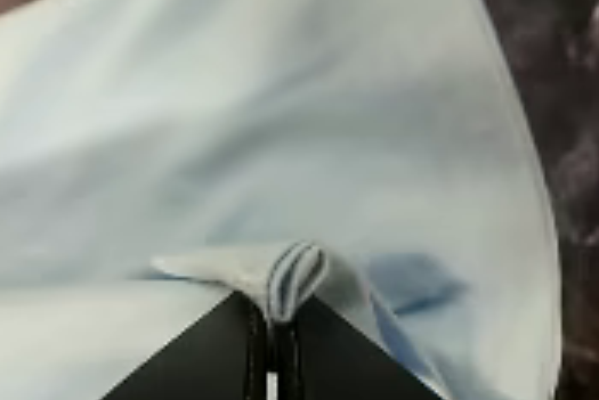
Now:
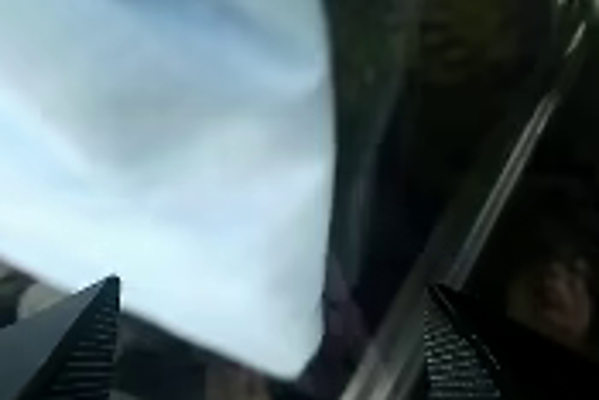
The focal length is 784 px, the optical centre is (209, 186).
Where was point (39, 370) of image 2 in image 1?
on the gripper
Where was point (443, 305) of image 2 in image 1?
on the gripper
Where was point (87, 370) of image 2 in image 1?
on the gripper
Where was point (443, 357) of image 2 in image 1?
on the gripper
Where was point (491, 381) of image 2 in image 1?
on the gripper
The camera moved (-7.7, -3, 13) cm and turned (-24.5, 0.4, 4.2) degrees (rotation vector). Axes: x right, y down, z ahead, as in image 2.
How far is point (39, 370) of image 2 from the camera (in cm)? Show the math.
Match in image 1: it moves with the camera, so can't triangulate
Estimated depth ≈ 12.3 cm
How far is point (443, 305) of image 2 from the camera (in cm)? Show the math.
Match in image 1: it moves with the camera, so can't triangulate
Estimated depth ≈ 15.2 cm
